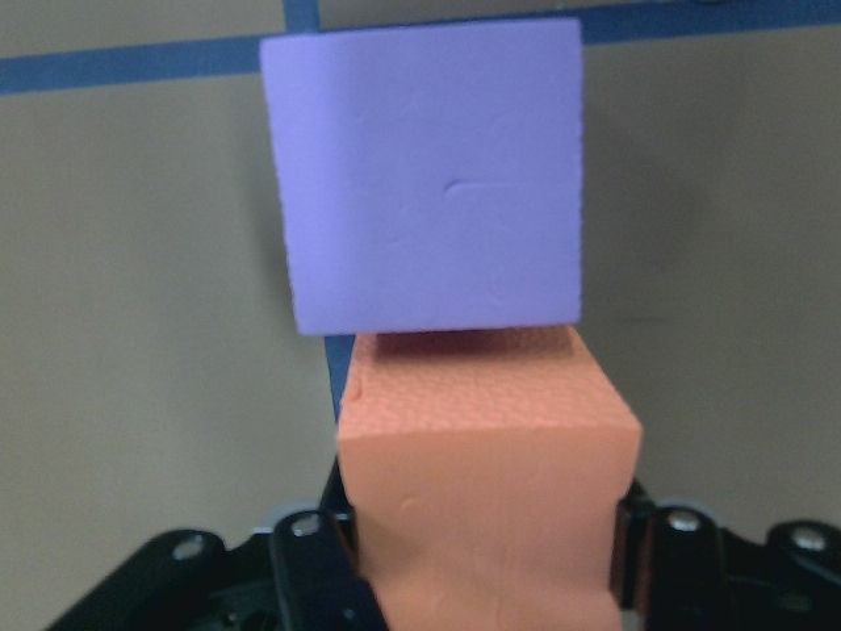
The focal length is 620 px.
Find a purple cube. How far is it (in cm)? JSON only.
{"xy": [427, 141], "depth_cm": 11.4}
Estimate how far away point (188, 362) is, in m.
0.20
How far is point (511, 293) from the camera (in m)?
0.12
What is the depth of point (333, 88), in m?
0.11
